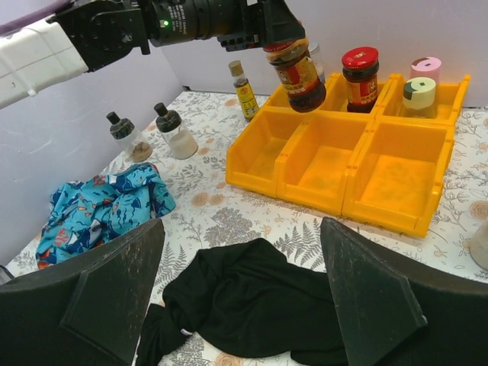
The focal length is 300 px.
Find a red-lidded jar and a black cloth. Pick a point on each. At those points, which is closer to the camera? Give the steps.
Red-lidded jar: at (360, 61), depth ≈ 54.8 cm
Black cloth: at (256, 305), depth ≈ 43.7 cm
Depths: 43.7 < 54.8
Closer: black cloth
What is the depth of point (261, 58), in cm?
78.4
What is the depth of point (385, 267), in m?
0.08
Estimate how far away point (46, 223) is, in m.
0.78
